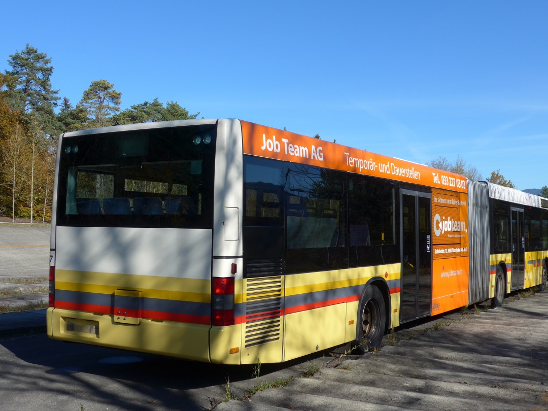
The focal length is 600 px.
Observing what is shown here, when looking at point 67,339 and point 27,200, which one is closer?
point 67,339

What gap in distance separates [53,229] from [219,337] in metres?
2.66

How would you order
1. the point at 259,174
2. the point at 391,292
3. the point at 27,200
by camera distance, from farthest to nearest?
the point at 27,200 > the point at 391,292 > the point at 259,174

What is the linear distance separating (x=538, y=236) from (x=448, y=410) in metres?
14.2

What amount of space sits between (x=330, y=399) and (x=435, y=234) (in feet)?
19.3

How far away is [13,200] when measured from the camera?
142ft

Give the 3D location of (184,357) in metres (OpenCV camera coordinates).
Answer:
(-0.91, 1.55, 6.13)

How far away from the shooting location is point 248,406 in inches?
213

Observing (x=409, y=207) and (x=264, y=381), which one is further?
(x=409, y=207)

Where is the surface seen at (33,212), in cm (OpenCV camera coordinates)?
(-1978, 61, 4994)

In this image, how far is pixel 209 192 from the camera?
6.11 m

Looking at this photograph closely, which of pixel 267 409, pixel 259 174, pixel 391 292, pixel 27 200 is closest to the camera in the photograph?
pixel 267 409

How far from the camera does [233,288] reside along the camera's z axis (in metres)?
6.01

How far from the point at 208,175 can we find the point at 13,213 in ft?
138

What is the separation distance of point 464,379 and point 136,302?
3.81 metres

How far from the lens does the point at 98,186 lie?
7021 mm

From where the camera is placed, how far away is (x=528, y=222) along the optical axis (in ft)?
56.4

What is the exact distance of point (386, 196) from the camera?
9306 millimetres

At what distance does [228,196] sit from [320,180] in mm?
1864

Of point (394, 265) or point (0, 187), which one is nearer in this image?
point (394, 265)

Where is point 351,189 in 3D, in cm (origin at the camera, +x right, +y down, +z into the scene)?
(107, -22, 829)

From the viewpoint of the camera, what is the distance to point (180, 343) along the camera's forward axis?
6129 mm

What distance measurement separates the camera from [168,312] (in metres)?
6.26
